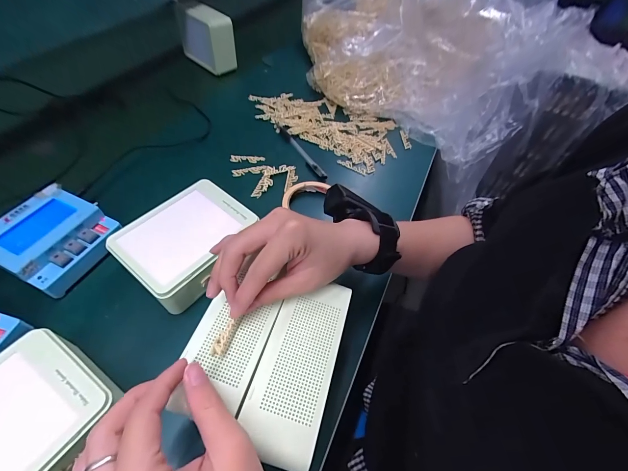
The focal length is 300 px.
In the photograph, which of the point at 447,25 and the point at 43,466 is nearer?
the point at 43,466

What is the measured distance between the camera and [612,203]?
5.58 inches

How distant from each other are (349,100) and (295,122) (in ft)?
0.40

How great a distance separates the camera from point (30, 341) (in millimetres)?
254

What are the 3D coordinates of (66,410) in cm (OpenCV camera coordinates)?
(-19.2, 13.6, 22.9)

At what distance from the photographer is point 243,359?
8.61 inches

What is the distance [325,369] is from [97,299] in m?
0.27

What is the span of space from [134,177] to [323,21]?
1.977 ft

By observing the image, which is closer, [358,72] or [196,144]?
[196,144]

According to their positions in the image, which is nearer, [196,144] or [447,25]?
[196,144]

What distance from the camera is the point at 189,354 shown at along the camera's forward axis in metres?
0.21

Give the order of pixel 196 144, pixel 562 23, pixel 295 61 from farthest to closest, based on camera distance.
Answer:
pixel 562 23, pixel 295 61, pixel 196 144

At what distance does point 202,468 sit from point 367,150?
49.1 cm

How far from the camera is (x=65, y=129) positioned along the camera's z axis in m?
0.51

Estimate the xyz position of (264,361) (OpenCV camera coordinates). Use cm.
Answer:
(-3.7, 9.4, 22.0)

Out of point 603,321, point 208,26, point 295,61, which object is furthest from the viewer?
point 295,61

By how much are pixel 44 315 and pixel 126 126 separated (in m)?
0.35

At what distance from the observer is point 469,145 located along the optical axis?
22.17 inches

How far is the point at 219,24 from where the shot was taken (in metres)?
0.59

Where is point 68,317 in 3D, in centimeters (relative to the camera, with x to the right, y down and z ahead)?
(-26.5, 8.8, 31.9)

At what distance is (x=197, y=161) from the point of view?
1.558 ft

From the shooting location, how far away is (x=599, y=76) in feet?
2.05

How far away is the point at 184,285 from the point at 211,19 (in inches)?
22.11
